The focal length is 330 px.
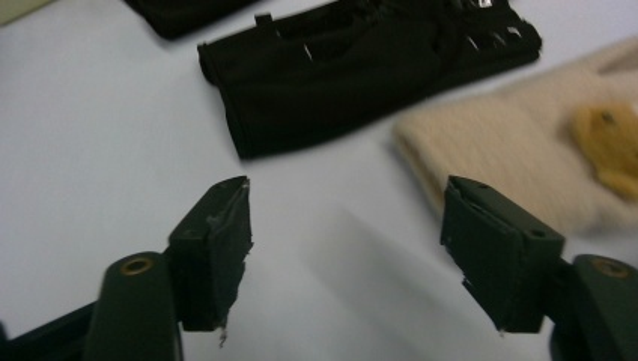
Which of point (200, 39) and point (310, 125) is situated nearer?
point (310, 125)

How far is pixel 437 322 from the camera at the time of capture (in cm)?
12.0

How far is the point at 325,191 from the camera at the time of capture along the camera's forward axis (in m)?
0.149

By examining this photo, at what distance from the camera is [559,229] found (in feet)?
0.386

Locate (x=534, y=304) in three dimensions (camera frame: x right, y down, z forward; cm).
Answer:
(4.5, 2.6, 6.7)

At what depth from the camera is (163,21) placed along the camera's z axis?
0.198 m

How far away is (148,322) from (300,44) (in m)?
0.166

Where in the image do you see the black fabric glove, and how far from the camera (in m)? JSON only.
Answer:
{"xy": [361, 71], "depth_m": 0.171}

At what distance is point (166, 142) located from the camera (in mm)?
168

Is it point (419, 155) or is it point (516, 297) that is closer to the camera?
point (516, 297)

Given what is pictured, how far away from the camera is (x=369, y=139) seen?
163 millimetres

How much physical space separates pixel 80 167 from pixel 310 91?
4.75 inches

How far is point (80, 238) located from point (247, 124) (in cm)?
8.9

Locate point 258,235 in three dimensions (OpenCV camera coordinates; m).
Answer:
(-0.026, 0.024, 0.140)

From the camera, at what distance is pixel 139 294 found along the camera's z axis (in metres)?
0.056

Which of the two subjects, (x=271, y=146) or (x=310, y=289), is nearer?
(x=310, y=289)

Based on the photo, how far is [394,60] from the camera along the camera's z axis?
0.571ft

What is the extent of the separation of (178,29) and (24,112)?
9.7 centimetres
